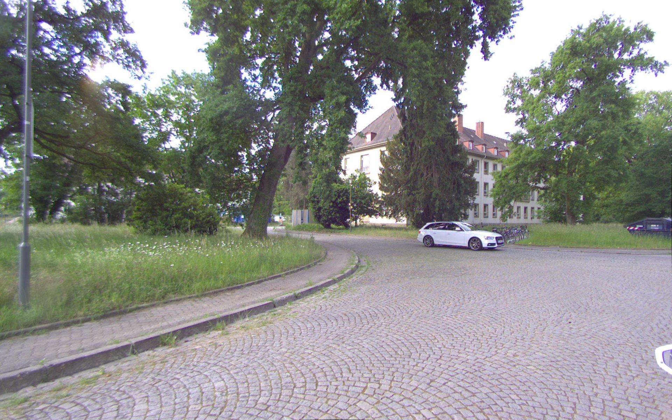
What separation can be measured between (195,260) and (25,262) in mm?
2838

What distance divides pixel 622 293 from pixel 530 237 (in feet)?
53.2

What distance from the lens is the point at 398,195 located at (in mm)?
34040

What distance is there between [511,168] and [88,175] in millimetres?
41117

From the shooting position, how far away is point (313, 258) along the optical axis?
12.0 meters

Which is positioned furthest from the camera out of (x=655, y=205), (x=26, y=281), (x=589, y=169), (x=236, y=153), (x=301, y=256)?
(x=655, y=205)

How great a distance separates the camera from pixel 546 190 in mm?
41340

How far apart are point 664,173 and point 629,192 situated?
13.3 feet

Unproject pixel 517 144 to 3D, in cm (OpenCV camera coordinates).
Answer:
(2041, -752, 3927)

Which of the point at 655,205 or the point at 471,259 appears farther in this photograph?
the point at 655,205

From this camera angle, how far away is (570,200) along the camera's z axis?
121 ft

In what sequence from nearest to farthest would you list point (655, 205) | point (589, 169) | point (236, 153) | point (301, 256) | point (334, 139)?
point (301, 256), point (334, 139), point (236, 153), point (589, 169), point (655, 205)

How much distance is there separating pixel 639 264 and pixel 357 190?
26897mm

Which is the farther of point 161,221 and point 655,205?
point 655,205

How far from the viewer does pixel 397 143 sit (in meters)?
35.5

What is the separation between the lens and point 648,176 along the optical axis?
43.4m

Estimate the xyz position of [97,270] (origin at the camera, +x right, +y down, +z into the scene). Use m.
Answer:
(-4.26, 0.98, 6.09)

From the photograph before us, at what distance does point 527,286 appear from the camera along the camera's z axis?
25.4 ft

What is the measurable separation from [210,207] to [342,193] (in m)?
19.2

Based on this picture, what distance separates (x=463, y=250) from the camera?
15.8m

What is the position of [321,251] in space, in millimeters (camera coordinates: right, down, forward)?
(-718, 1544, 14178)

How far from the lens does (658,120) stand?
163ft

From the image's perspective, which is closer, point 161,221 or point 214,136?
point 214,136
